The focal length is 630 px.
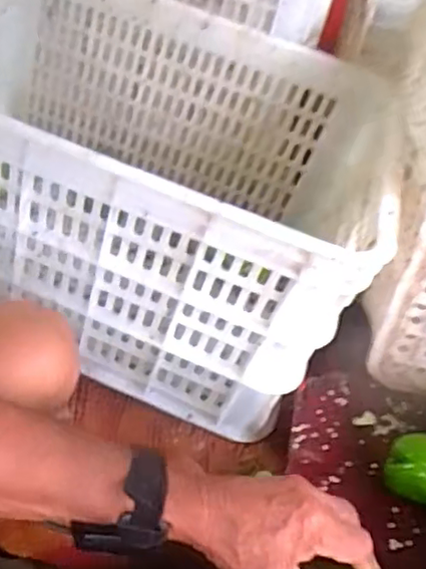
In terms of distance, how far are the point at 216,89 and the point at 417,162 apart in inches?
11.89

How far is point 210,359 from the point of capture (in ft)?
1.967

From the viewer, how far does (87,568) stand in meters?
0.738

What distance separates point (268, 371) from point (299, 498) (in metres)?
0.138

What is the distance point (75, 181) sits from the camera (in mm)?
482

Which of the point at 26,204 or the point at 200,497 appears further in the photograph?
the point at 26,204

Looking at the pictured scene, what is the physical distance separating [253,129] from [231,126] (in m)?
0.030

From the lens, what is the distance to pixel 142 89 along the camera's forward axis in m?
0.829

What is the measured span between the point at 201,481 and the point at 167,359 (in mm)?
170

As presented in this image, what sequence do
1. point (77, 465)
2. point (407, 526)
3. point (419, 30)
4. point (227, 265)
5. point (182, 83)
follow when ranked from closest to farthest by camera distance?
point (77, 465), point (227, 265), point (407, 526), point (419, 30), point (182, 83)

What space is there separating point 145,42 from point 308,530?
1.957ft

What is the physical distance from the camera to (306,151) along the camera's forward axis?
0.813 m

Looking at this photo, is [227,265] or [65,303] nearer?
[227,265]

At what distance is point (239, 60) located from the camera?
2.488ft

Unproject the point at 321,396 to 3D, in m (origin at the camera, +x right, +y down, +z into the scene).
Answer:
(0.106, 0.110, 0.657)

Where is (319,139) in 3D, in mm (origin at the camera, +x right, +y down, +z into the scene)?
(134, -184, 793)

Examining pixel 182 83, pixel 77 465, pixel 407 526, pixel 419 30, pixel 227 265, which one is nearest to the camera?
pixel 77 465

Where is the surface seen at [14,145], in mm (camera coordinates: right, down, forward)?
(-157, -110, 475)

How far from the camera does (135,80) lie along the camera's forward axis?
32.42 inches

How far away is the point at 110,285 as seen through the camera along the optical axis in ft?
1.871

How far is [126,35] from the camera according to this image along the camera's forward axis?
785 mm

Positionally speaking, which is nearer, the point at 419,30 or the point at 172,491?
the point at 172,491

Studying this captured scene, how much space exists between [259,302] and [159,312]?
9.9cm
